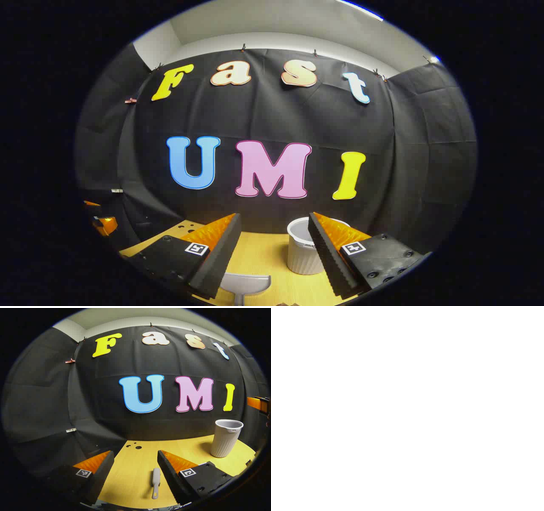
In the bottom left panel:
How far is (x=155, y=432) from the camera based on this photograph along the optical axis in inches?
29.75

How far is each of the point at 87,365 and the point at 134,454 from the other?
0.990m

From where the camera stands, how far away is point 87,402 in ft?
2.414

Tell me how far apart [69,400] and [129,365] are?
0.608 m

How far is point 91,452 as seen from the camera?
669 millimetres

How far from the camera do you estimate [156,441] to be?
78.2 centimetres

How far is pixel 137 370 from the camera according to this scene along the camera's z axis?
26.24 inches

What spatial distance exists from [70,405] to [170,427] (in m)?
0.878

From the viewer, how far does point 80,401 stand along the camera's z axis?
68.6cm

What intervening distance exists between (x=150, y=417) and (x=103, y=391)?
18.38 inches

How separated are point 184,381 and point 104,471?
0.782 metres

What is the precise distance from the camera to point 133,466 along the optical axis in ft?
1.488

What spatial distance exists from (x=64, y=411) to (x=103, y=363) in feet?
1.887

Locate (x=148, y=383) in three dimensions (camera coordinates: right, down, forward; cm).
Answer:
(10.1, -23.0, 67.8)

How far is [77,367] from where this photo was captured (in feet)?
2.304

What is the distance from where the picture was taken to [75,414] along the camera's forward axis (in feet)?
2.073

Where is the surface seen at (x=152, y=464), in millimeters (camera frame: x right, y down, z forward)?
(108, 393, 458)

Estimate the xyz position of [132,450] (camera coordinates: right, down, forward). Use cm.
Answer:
(-2.4, 37.4, 66.7)
